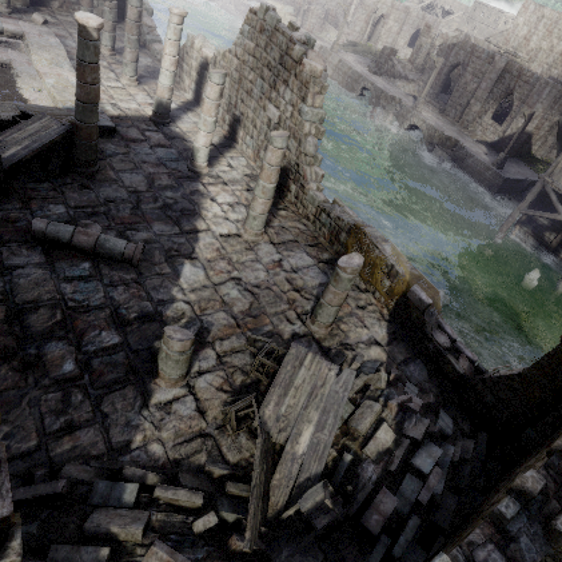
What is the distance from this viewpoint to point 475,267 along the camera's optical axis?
22978mm

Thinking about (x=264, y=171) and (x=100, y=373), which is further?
(x=264, y=171)

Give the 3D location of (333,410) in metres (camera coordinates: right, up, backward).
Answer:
(1.01, -2.41, -8.05)

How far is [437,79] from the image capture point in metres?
41.4

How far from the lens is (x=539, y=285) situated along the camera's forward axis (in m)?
23.6

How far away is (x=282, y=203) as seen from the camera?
14.7 m

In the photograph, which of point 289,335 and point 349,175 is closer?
point 289,335

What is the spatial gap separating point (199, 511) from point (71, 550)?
1.70 metres

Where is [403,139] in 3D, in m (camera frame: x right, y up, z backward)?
(10.81, 12.41, -35.99)

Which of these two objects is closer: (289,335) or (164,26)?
(289,335)

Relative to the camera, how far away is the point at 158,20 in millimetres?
39589

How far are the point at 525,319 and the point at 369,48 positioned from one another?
4748 cm

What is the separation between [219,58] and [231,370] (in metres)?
13.3

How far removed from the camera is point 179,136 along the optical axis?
15928mm

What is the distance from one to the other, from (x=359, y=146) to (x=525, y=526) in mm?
30057

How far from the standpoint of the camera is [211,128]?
13545 mm

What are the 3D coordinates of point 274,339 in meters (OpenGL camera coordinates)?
(-0.11, -1.34, -10.04)

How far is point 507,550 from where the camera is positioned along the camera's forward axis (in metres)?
5.43

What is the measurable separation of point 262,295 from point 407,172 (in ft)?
78.2

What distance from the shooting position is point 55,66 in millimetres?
16736

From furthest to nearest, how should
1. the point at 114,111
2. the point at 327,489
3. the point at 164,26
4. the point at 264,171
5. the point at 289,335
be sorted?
the point at 164,26, the point at 114,111, the point at 264,171, the point at 289,335, the point at 327,489

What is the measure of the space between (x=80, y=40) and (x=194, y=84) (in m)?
9.16

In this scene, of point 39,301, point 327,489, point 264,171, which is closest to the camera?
point 327,489
